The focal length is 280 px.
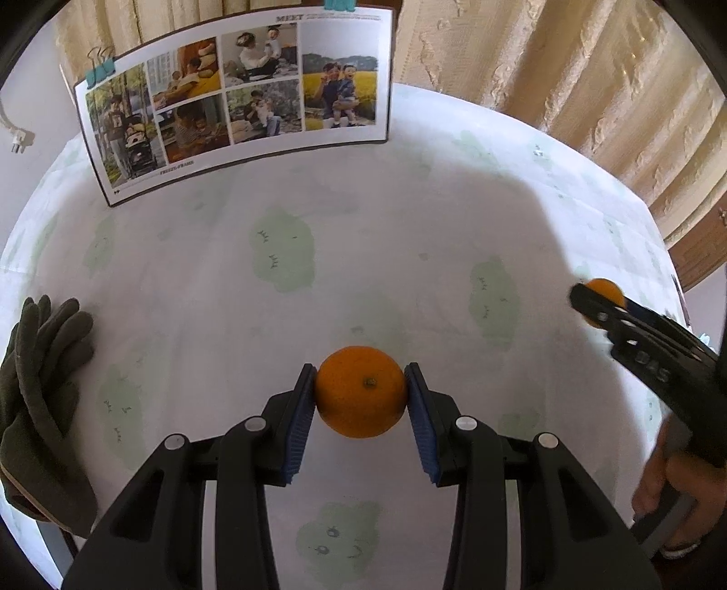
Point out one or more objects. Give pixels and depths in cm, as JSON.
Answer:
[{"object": "bench", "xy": [364, 254], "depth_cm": 18.7}, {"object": "photo board", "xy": [236, 98], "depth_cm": 17.0}, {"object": "orange", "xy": [361, 391], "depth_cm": 9.9}]

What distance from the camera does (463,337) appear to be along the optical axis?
0.559 feet

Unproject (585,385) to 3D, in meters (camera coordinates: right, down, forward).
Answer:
(0.181, 0.070, 0.164)

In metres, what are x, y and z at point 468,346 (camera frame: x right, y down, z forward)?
(0.069, 0.030, 0.168)

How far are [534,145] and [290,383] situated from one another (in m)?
0.403

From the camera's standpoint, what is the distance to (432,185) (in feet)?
0.738

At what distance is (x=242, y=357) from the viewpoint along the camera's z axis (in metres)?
0.150

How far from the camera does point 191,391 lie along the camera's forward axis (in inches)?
5.40

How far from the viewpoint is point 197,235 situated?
0.591 ft

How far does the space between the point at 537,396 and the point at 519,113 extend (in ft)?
1.990

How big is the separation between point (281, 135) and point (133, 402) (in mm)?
241

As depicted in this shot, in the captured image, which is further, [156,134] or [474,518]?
[156,134]

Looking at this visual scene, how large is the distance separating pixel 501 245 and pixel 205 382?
0.778 ft

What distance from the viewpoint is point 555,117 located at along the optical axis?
373 millimetres

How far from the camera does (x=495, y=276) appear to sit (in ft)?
0.635

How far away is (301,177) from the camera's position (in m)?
0.213

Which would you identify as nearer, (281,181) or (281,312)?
(281,312)

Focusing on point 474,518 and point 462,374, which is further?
point 462,374
